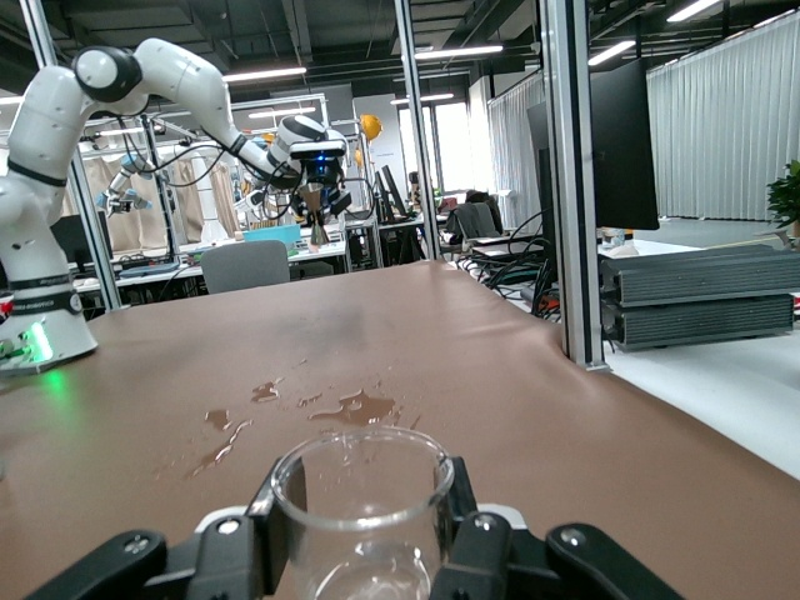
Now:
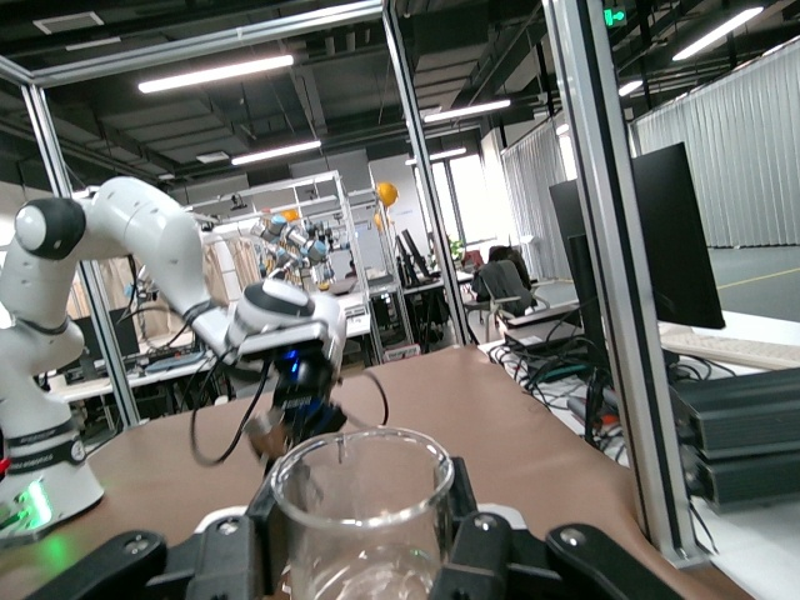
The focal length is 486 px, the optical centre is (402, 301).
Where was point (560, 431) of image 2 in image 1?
[511, 310]
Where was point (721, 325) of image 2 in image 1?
[655, 227]
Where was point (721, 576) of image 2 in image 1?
[616, 375]
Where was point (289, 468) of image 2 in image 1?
on the gripper
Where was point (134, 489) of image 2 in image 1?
[125, 345]
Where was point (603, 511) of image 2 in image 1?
[536, 348]
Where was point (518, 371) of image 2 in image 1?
[481, 276]
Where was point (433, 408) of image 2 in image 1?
[402, 296]
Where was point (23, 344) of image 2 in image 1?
[28, 192]
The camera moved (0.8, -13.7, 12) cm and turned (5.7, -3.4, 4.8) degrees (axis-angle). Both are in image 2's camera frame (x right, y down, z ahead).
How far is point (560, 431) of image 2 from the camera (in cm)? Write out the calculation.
Match in image 1: (511, 310)
Lens distortion: small
Corrected for the turn = (511, 310) rotated by (-5.7, 3.4, -4.8) degrees = (545, 348)
Shift in y = 348 − 431 = -83 px
Pixels from centre = 348 − 301 = 47 px
Depth = (focal length × move down − pixels from centre × move ahead) / shift = (486 × (-13.7) − 47 × 12) / (-83) = (-6658.2 − 564) / (-83) = -7222.2 / (-83) = 87.0 cm
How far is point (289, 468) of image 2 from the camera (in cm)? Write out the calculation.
Match in image 1: it moves with the camera, so can't triangulate
Depth by eye ≈ 14.8 cm
